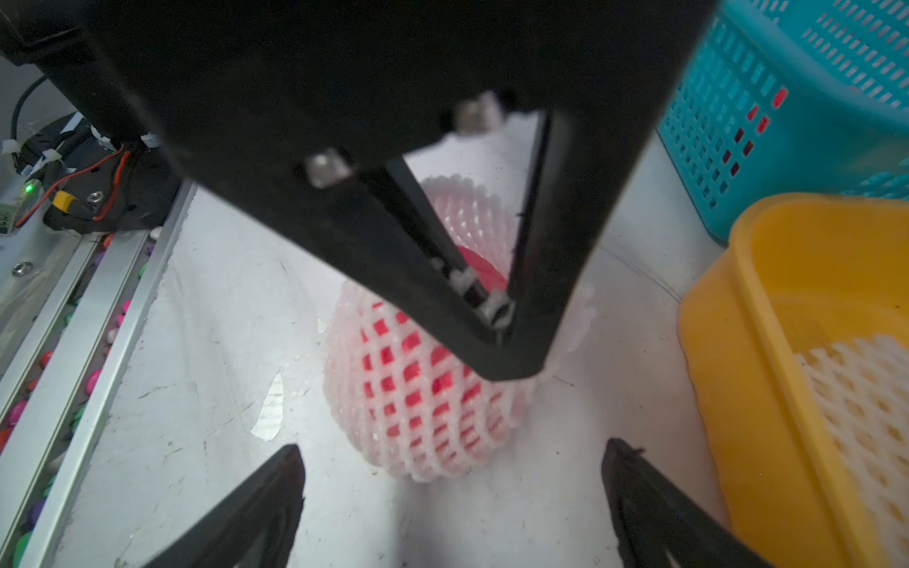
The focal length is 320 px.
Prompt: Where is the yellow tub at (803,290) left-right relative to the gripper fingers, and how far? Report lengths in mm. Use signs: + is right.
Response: +210

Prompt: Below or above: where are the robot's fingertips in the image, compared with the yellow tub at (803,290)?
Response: below

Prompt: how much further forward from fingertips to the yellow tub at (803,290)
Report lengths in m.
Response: 0.105

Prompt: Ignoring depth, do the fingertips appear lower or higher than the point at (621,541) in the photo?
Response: higher

